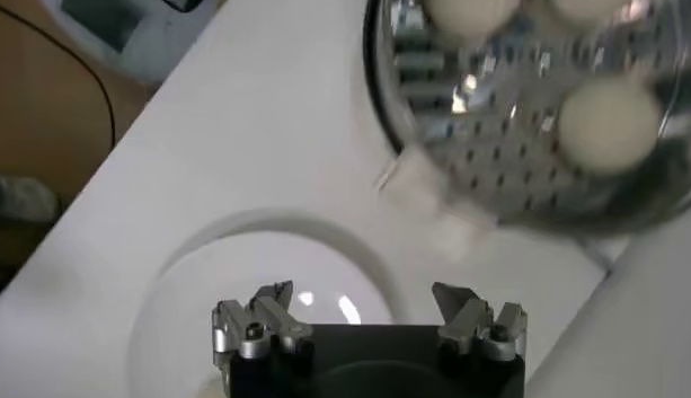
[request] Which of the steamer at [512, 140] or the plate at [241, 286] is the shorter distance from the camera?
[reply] the steamer
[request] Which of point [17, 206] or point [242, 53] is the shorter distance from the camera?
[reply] point [242, 53]
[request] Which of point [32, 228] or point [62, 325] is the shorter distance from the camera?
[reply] point [62, 325]
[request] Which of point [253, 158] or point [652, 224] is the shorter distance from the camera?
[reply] point [652, 224]
